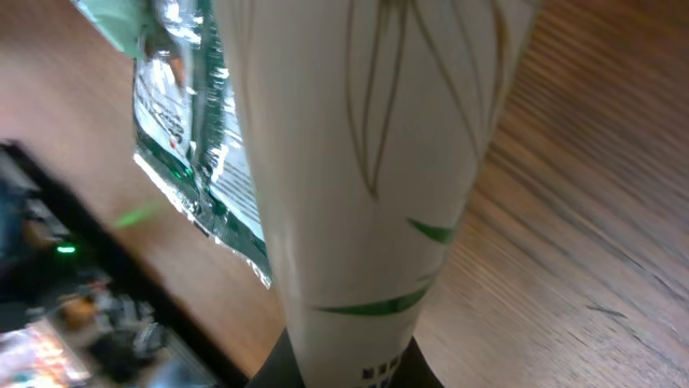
Depth comparison of the spot at pixel 586,229 and the spot at pixel 25,203: the farther is the spot at pixel 25,203.
The range from the camera to the spot at pixel 656,321 is 0.11 metres.
As far as I can tell, the spot at pixel 589,289 is 0.12 metres from the camera.
The spot at pixel 36,198 has a depth from the camera of 0.41 metres.
The distance from the spot at pixel 36,198 to the spot at pixel 439,364 is 0.48 metres.
The spot at pixel 439,364 lies at roughly 0.18 metres from the camera.
